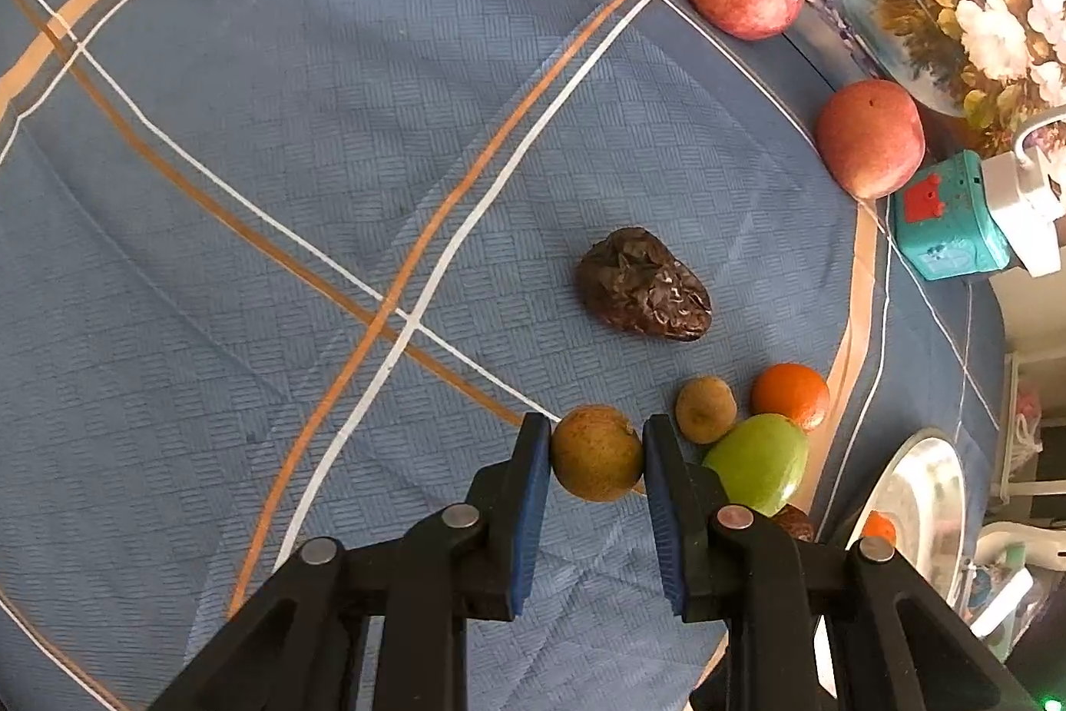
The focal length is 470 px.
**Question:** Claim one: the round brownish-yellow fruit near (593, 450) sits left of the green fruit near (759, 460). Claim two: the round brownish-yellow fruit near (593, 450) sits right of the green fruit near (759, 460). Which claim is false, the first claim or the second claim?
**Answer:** the second claim

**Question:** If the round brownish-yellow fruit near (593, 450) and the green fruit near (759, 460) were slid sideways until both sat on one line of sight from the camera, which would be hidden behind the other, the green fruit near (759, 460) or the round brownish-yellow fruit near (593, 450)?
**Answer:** the green fruit

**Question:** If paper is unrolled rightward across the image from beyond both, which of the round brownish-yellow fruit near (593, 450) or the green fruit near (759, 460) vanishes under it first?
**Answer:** the round brownish-yellow fruit

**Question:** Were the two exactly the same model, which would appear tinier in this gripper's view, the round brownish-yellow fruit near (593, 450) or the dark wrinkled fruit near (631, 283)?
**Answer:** the dark wrinkled fruit

